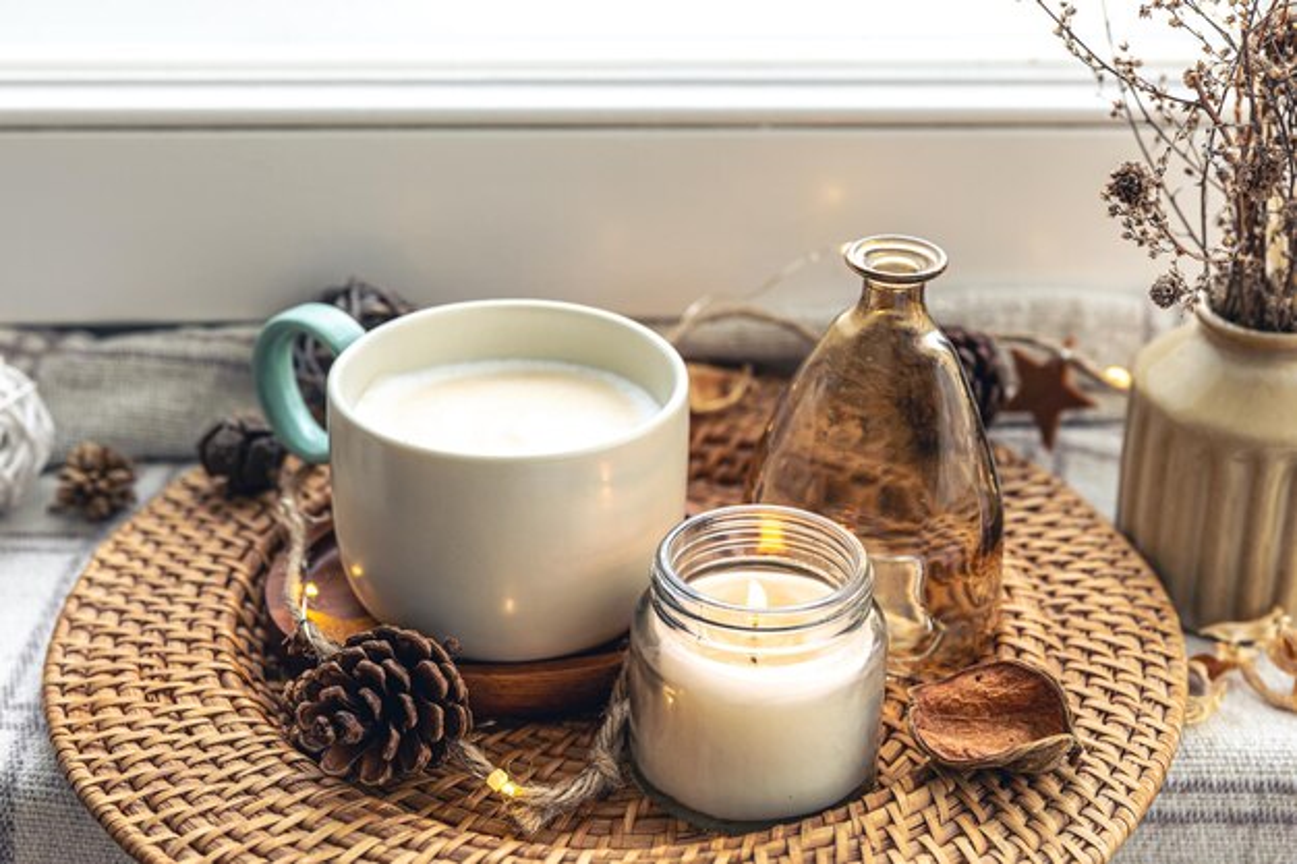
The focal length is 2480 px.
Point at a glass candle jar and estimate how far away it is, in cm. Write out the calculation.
Position in the image: (757, 668)
Edges: (744, 821), (769, 506)
Size in the image = √((769 - 744)² + (821 - 506)²) = 316 px
Physical size ≈ 8.9 cm
Distance from the camera = focal length · physical size / size in the image = 2480 · 8.9 / 316 = 69.8 cm
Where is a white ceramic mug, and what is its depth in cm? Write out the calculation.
Position in the image: (492, 508)
Edges: (255, 363), (649, 558)
Size in the image = √((649 - 255)² + (558 - 363)²) = 440 px
Physical size ≈ 12.9 cm
Distance from the camera = focal length · physical size / size in the image = 2480 · 12.9 / 440 = 72.7 cm
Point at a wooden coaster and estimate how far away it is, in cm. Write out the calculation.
Position in the image: (481, 678)
Edges: (270, 574), (601, 707)
Size in the image = √((601 - 270)² + (707 - 574)²) = 357 px
Physical size ≈ 10.7 cm
Distance from the camera = focal length · physical size / size in the image = 2480 · 10.7 / 357 = 74.3 cm
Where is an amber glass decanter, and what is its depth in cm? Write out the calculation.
Position in the image: (898, 461)
Edges: (852, 245), (943, 668)
Size in the image = √((943 - 852)² + (668 - 245)²) = 433 px
Physical size ≈ 13.4 cm
Distance from the camera = focal length · physical size / size in the image = 2480 · 13.4 / 433 = 76.7 cm
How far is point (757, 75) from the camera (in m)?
0.927
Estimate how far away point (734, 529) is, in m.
0.732
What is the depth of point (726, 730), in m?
0.692
